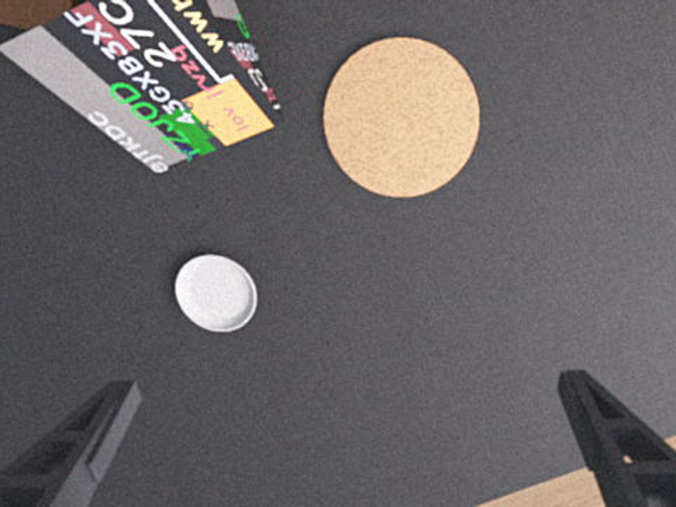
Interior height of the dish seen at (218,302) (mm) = 7
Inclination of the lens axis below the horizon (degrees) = 68
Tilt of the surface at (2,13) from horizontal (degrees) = 0
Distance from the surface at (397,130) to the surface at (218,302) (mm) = 189
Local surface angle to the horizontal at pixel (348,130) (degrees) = 0
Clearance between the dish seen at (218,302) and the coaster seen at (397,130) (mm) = 106
